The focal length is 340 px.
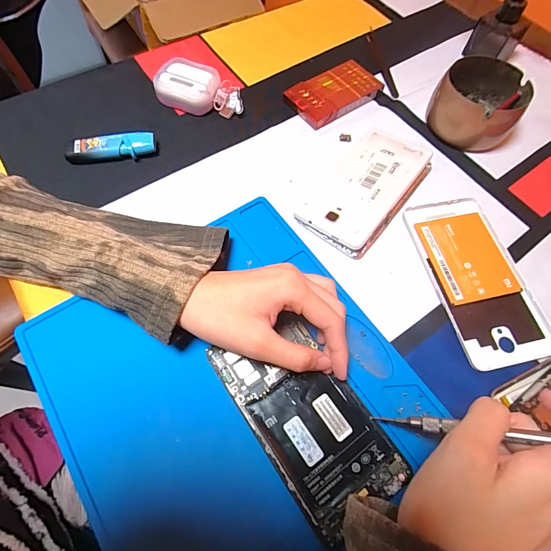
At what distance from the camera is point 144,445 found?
0.749 ft

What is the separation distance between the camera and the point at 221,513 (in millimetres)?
217

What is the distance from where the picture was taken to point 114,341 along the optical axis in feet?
0.853

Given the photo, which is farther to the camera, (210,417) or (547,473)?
(210,417)

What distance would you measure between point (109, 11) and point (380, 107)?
78.2cm

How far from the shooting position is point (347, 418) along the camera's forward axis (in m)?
0.237

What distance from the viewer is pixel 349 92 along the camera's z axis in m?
0.372

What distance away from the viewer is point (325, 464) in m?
0.225

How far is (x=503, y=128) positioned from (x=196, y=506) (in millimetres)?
429

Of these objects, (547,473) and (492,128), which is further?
(492,128)

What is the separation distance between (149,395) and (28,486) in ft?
0.745

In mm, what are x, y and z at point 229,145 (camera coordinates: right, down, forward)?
(-47, -132, 349)

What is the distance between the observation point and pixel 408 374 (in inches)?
10.07

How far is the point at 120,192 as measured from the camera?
12.56 inches

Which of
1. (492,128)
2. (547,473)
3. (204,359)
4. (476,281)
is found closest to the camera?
(547,473)

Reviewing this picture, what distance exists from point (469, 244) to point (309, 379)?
18.9 centimetres

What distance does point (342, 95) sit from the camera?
1.215 feet

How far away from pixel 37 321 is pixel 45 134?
21.6cm

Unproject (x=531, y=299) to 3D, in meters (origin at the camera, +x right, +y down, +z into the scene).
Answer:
(0.212, 0.020, 0.283)

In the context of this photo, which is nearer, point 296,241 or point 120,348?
point 120,348

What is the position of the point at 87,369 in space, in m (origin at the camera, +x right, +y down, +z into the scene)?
(-0.138, 0.069, 0.252)

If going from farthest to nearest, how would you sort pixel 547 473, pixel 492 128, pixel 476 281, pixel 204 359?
pixel 492 128 > pixel 476 281 > pixel 204 359 > pixel 547 473

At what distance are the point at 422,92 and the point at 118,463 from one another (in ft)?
1.541
